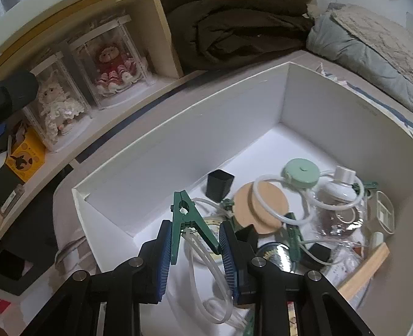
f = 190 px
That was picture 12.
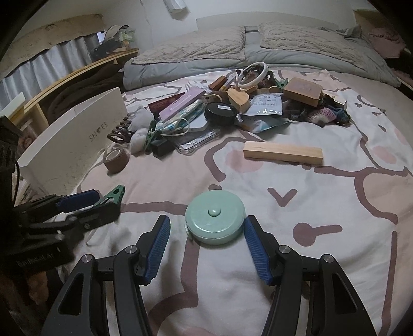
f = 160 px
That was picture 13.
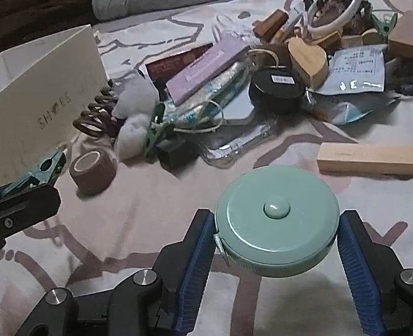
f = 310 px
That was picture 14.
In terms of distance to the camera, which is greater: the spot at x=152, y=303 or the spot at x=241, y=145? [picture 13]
the spot at x=241, y=145
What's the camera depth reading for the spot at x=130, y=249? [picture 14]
roughly 20.8 centimetres
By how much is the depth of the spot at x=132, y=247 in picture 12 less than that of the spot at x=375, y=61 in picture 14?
5.0 centimetres
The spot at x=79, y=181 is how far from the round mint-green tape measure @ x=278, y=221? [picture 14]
roughly 21.6 centimetres
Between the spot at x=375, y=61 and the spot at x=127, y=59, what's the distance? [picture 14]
roughly 46.5 centimetres
